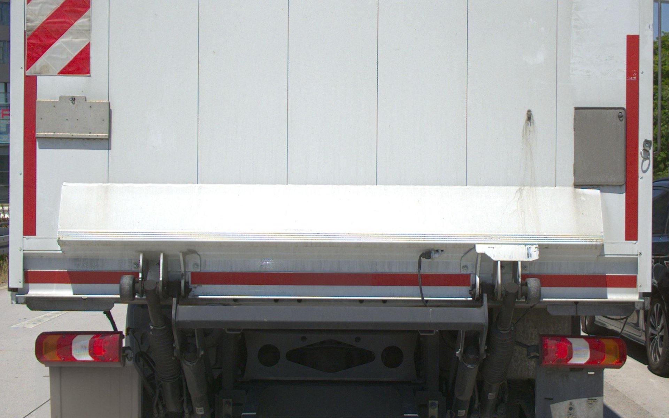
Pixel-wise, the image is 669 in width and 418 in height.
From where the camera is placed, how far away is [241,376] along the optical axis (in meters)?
5.18

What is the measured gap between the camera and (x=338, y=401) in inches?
206

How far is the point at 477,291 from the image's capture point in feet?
15.3

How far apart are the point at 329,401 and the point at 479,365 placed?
1.94 metres

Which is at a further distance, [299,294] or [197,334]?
[197,334]

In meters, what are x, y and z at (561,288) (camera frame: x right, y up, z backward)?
(0.89, -0.33, -4.65)

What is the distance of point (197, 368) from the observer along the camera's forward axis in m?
6.92

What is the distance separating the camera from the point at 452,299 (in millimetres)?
4616

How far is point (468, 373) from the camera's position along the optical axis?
681 cm

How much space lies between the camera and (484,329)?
20.5ft

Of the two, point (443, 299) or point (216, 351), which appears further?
point (216, 351)

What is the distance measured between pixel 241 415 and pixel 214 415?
16 centimetres

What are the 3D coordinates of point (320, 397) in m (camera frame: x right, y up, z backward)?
(-0.05, -0.84, -5.24)

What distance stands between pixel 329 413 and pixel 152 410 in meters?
0.77

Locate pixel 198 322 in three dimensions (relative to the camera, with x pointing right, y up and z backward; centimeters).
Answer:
(-78, -68, -694)

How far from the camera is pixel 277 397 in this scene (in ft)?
16.7

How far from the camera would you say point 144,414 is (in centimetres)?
498

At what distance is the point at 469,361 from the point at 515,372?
107 cm

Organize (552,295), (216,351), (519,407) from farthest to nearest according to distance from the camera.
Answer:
(216,351), (519,407), (552,295)

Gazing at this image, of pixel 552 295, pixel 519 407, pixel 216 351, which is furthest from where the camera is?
pixel 216 351

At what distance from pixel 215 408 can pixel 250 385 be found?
0.18 m

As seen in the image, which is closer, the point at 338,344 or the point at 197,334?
the point at 338,344

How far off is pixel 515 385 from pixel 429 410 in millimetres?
905
